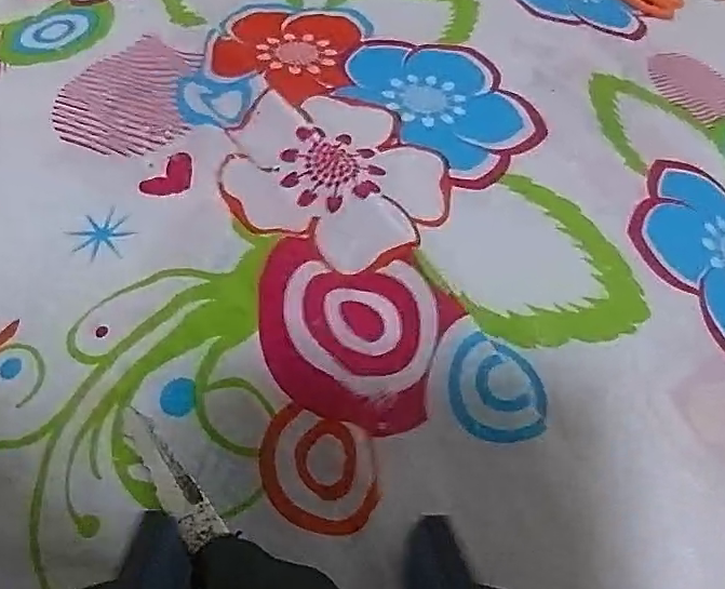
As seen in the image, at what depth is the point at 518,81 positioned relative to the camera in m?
0.227

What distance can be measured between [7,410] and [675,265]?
0.589 ft

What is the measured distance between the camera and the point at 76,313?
148 mm

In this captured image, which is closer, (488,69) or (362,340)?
(362,340)

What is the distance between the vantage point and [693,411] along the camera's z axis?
0.488 feet

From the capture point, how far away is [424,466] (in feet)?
0.437

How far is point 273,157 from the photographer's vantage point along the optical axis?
7.37 inches

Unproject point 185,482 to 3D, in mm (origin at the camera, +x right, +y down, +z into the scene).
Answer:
(-35, 37, 125)

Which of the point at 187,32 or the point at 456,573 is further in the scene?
the point at 187,32

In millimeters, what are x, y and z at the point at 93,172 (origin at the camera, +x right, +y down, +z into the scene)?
(-76, -37, 179)

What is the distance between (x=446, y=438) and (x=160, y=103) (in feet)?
0.451

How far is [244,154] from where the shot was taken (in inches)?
7.38

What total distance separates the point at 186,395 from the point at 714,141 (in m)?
0.209

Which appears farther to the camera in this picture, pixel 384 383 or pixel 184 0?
pixel 184 0

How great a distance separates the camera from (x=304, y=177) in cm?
18.3

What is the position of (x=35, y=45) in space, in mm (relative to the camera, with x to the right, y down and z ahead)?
(-122, -99, 222)

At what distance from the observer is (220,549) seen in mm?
115

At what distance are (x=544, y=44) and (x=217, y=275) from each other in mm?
170

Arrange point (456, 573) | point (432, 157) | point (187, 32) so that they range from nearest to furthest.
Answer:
point (456, 573) → point (432, 157) → point (187, 32)

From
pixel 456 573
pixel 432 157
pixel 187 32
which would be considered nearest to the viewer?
pixel 456 573

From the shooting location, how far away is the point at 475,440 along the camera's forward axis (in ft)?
0.453

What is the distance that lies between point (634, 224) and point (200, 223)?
0.407 feet

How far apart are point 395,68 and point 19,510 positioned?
7.12 inches
